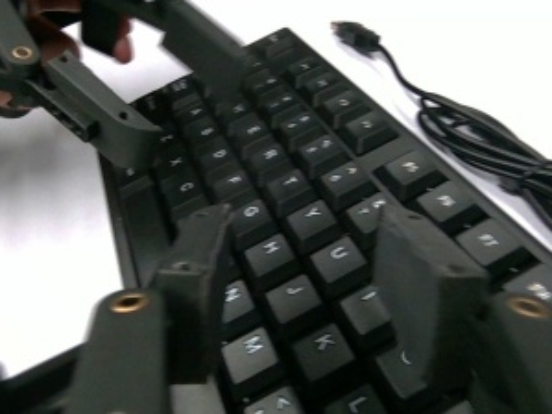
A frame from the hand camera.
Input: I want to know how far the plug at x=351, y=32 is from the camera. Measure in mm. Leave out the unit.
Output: 235
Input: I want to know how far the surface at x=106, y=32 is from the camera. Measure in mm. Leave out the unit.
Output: 197
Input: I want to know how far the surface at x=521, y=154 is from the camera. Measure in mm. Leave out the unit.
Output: 158
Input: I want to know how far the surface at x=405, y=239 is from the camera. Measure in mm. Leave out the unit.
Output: 80
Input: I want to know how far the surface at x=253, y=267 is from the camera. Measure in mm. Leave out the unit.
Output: 138
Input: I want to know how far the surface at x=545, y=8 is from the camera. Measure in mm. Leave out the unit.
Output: 230
